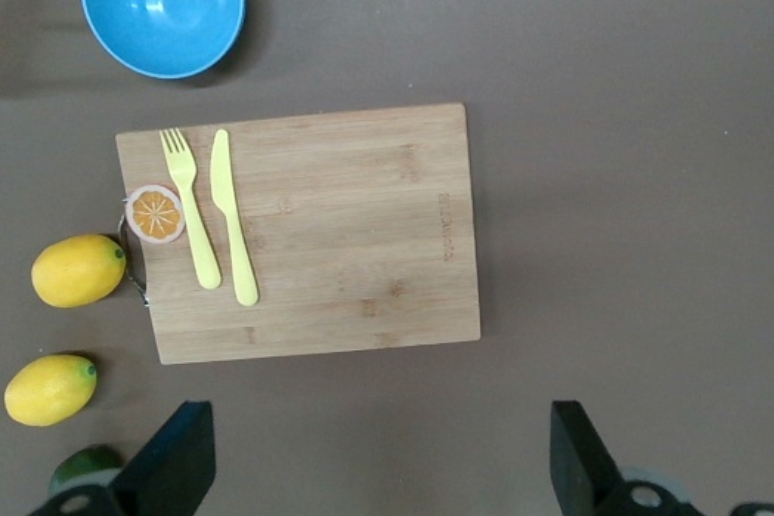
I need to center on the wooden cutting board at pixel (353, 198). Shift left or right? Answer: left
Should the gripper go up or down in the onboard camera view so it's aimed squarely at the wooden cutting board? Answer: up
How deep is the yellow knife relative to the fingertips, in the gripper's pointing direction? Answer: 0.385 meters
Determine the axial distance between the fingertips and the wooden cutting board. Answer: 0.389 meters
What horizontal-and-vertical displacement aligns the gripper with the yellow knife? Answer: 0.177 meters left, then 0.041 meters up
